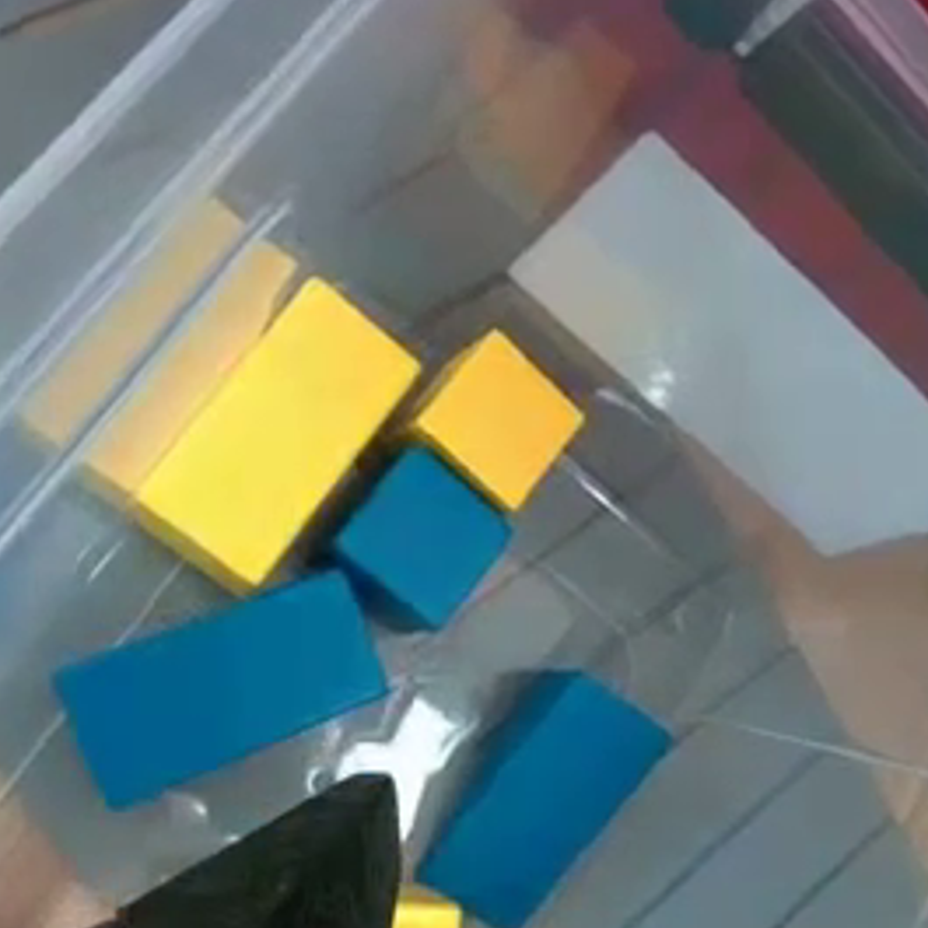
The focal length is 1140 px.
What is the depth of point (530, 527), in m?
0.30
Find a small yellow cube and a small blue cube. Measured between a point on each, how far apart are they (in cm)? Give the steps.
Small yellow cube: pixel (499, 414), depth ≈ 27.0 cm
Small blue cube: pixel (421, 541), depth ≈ 25.8 cm
Gap in the image plane ≈ 3.5 cm
Depth gap = 27.0 - 25.8 = 1.2 cm
Distance = √(gap in the image plane² + depth gap²) = √(3.5² + 1.2²) = 3.7 cm
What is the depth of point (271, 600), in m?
0.24
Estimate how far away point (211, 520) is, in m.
0.24
